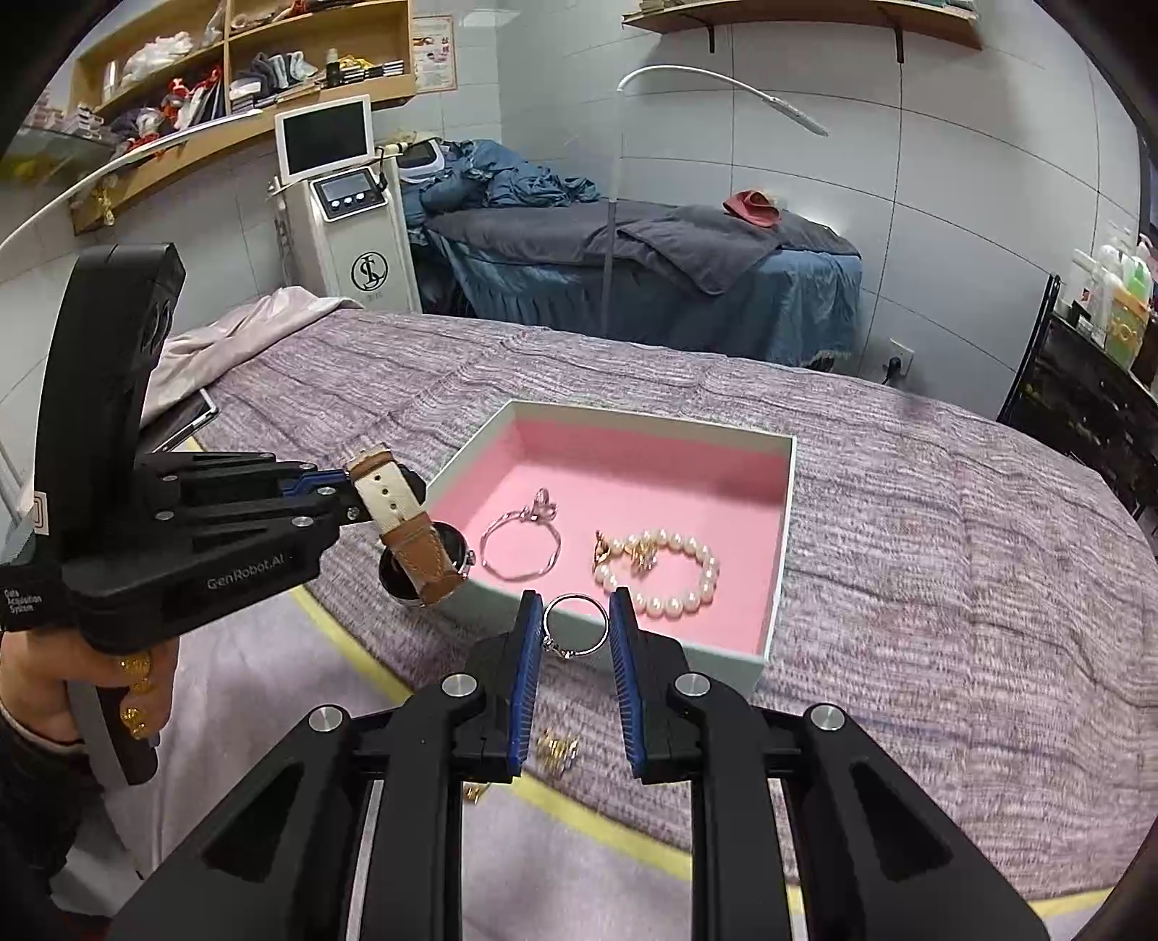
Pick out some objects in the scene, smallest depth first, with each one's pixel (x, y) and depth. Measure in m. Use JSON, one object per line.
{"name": "gold earring", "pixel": [556, 755], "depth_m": 0.171}
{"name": "pearl bracelet", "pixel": [642, 549], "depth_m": 0.253}
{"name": "pink open box", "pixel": [619, 475], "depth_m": 0.310}

